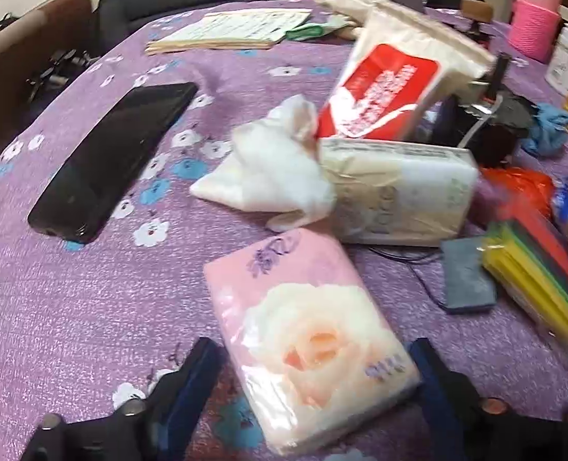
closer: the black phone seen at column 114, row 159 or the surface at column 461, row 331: the surface at column 461, row 331
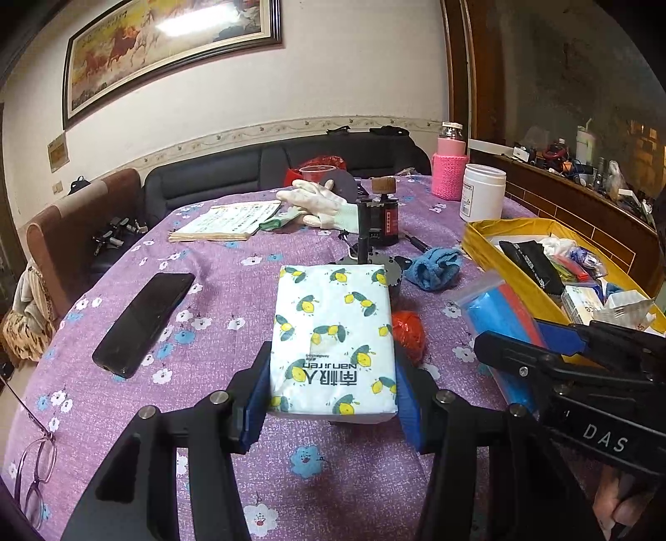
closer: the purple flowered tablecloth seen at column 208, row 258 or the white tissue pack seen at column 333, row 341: the white tissue pack
